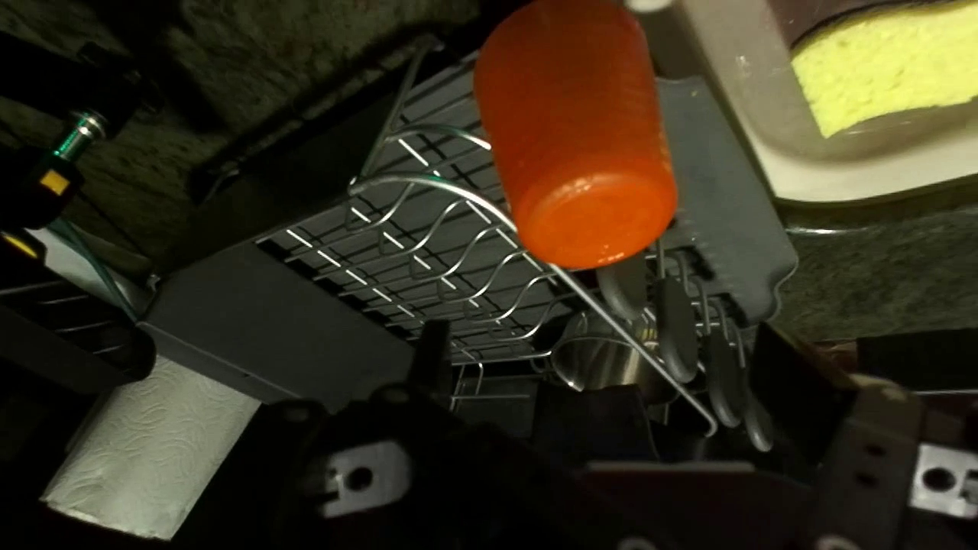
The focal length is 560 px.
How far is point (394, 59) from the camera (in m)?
0.34
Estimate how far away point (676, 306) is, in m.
0.29
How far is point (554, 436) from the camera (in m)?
0.43
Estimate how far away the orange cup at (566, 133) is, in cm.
19.3
